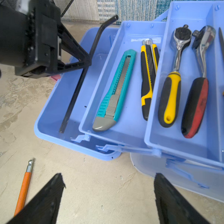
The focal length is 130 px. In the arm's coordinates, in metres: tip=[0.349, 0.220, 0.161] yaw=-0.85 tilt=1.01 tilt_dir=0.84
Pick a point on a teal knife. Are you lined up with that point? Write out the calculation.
Teal knife: pixel (115, 91)
Where the gripper would land if lowered vertically: (122, 186)
Gap right in the image ~ 0.004 m
Gap up in the image ~ 0.123 m
Image right, in the arm's axes = (cos(yaw), sin(yaw)) = (cos(-0.85), sin(-0.85)) = (0.660, -0.751)
Image up, in the arm's axes = (-sin(yaw), cos(yaw)) = (0.751, 0.660)
Move = gap right * image right + gap up * image up = 0.004 * (0.660, -0.751) + 0.123 * (0.751, 0.660) = (0.095, 0.078) m
New position = tip + move = (0.349, 0.220) + (0.095, 0.078) = (0.444, 0.298) m
Distance to move = sqrt(0.095**2 + 0.078**2) = 0.123 m
Lined up (within 0.02 m)? 0.123 >= 0.02, so no
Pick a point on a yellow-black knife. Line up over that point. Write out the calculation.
Yellow-black knife: pixel (148, 77)
Where the gripper would land if lowered vertically: (122, 186)
Gap right in the image ~ 0.057 m
Gap up in the image ~ 0.136 m
Image right, in the arm's axes = (cos(yaw), sin(yaw)) = (cos(-0.85), sin(-0.85)) = (0.660, -0.751)
Image up, in the arm's axes = (-sin(yaw), cos(yaw)) = (0.751, 0.660)
Move = gap right * image right + gap up * image up = 0.057 * (0.660, -0.751) + 0.136 * (0.751, 0.660) = (0.140, 0.047) m
New position = tip + move = (0.349, 0.220) + (0.140, 0.047) = (0.489, 0.267) m
Distance to move = sqrt(0.140**2 + 0.047**2) = 0.148 m
Lined up already (within 0.02 m)? 0.148 >= 0.02, so no
